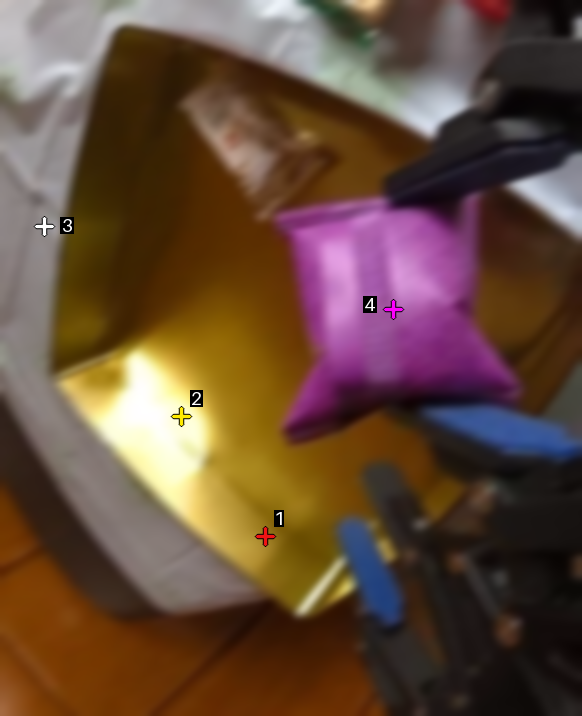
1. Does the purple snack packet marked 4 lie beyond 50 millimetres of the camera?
Yes.
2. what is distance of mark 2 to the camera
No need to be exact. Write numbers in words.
Three hundred forty-eight millimetres.
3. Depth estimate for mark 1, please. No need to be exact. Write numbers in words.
Three hundred twenty-two millimetres.
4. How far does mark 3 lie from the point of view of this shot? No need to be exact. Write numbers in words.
Three hundred sixty-nine millimetres.
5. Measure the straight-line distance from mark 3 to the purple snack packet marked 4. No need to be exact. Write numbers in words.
Three hundred eighty-three millimetres.
